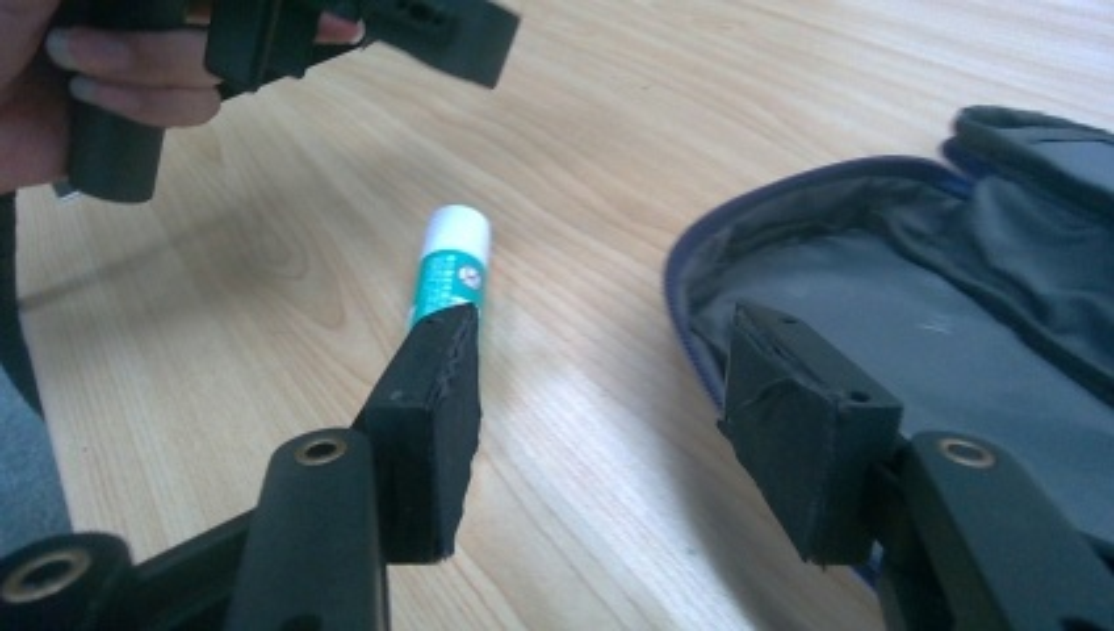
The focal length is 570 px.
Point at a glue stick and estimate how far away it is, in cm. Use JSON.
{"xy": [458, 232], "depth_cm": 20.9}
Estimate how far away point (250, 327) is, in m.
0.22
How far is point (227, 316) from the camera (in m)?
0.23
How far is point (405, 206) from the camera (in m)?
0.26
